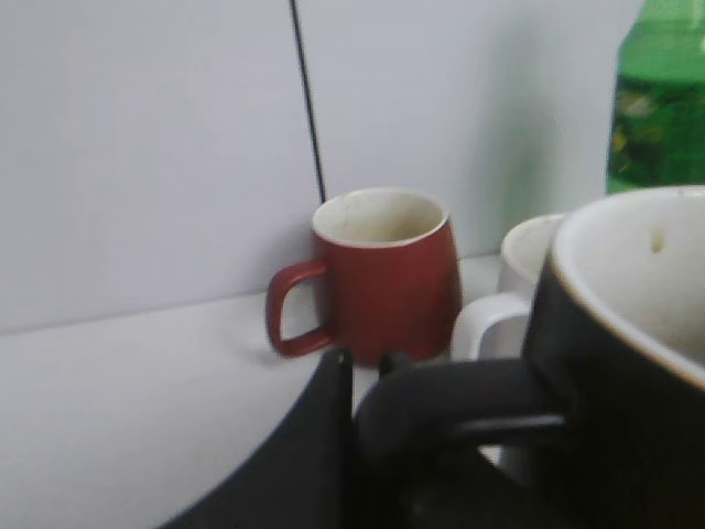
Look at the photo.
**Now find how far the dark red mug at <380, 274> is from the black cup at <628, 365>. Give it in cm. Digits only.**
21.7

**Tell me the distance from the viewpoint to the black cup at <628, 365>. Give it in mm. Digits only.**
64

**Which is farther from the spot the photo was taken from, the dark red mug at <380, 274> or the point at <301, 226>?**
point at <301, 226>

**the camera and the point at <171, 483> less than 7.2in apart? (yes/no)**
no

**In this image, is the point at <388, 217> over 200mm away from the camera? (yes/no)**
yes

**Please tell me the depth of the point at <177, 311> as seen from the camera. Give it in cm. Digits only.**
38.5

